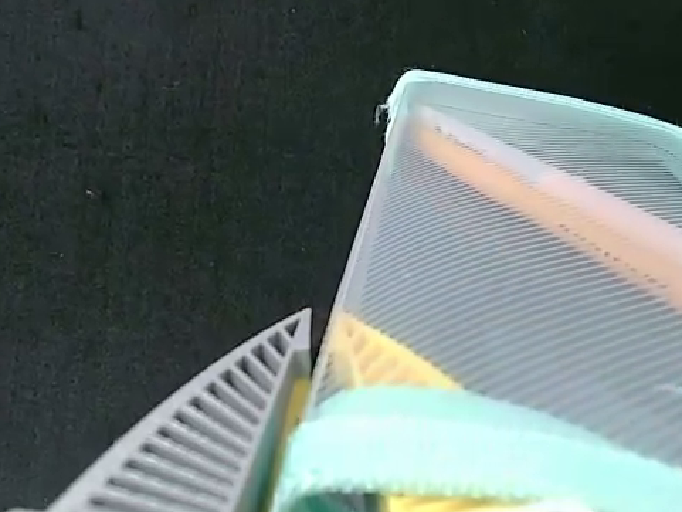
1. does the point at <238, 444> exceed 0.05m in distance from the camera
Yes
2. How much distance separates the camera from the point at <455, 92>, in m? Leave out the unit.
0.251
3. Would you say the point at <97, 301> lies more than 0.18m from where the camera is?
Yes
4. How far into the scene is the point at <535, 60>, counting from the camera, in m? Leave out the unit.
0.256
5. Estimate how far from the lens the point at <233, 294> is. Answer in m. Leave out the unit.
0.258
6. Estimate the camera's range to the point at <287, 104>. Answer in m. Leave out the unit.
0.255
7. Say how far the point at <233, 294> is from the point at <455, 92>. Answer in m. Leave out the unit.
0.119
